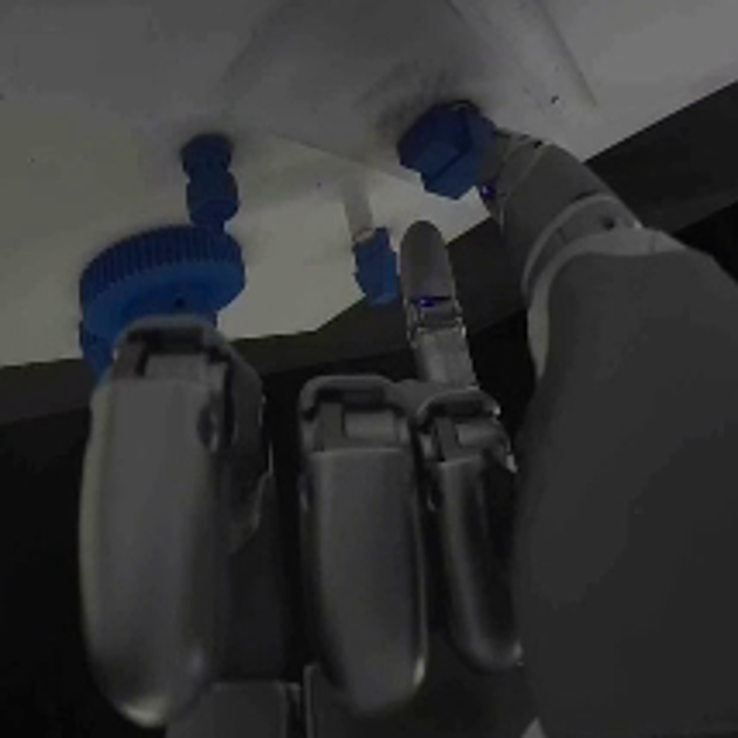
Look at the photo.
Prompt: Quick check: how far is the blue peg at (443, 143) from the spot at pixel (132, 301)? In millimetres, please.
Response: Roughly 106 mm

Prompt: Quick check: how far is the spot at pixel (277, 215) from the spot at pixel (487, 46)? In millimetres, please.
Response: Roughly 90 mm

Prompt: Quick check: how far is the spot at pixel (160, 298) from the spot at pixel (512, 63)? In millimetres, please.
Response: Roughly 122 mm

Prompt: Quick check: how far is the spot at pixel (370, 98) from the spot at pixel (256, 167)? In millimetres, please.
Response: Roughly 41 mm

